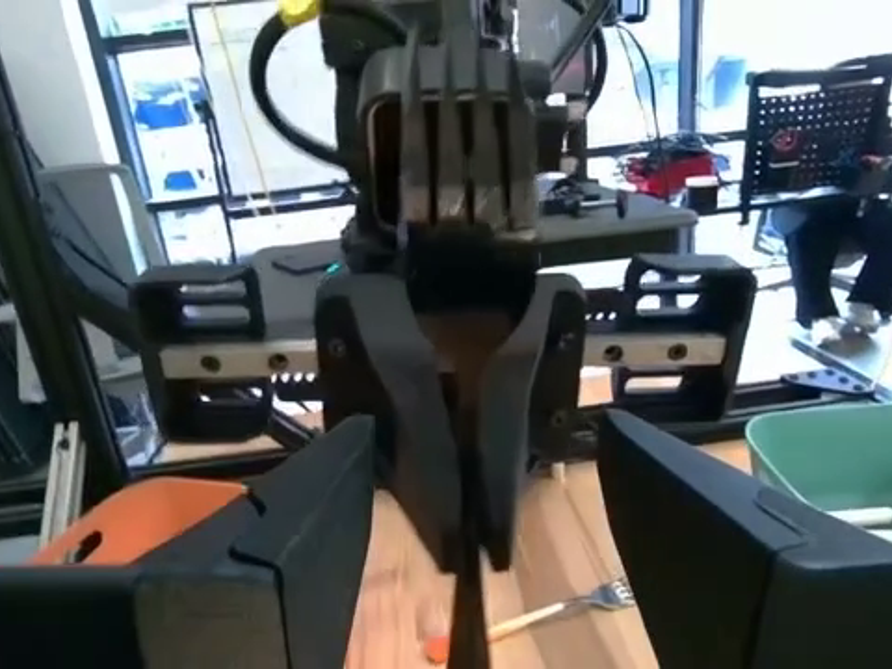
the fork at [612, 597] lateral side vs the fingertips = right
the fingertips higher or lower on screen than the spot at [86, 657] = higher
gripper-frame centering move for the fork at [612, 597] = 4.4 in right, 10.2 in down
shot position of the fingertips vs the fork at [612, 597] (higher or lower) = higher
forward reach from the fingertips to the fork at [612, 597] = 9.0 in
